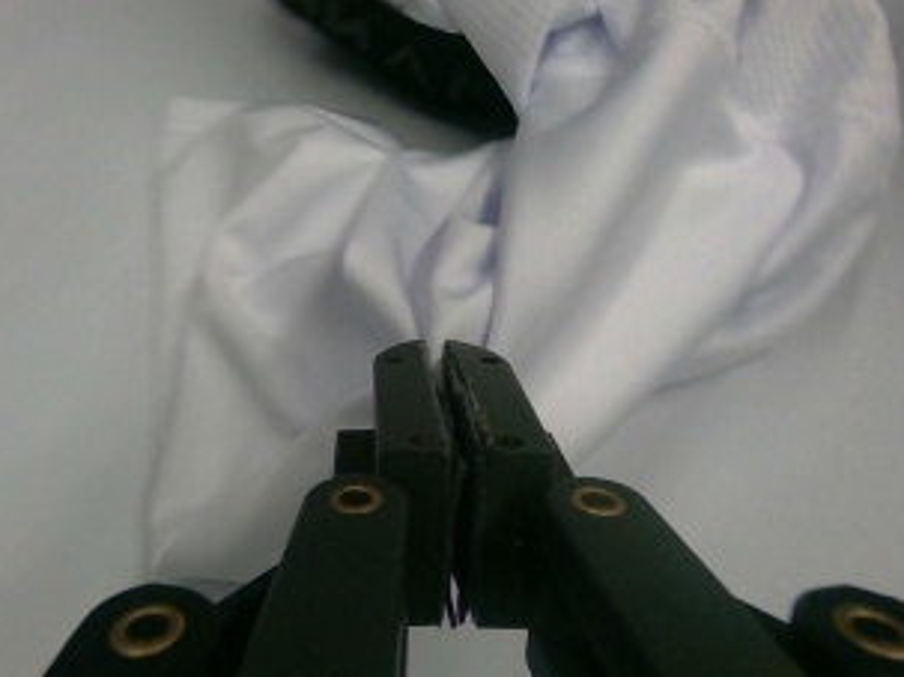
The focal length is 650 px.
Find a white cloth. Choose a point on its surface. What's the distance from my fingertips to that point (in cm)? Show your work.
Where the fingertips would meet: at (434, 398), depth ≈ 11.4 cm
White cloth: at (613, 246), depth ≈ 13.4 cm
Ahead = object depth - fingertip depth = 13.4 - 11.4 = 2.0 cm
Right of the fingertips ≈ 3.9 cm
Down from the fingertips ≈ -3.0 cm
Total distance = sqrt(ahead^2 + right^2 + down^2) = sqrt(2.0^2 + 3.9^2 + (-3.0)^2) = 5.3 cm
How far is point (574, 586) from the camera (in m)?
0.06
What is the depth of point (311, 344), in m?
0.16
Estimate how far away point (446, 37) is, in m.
0.19
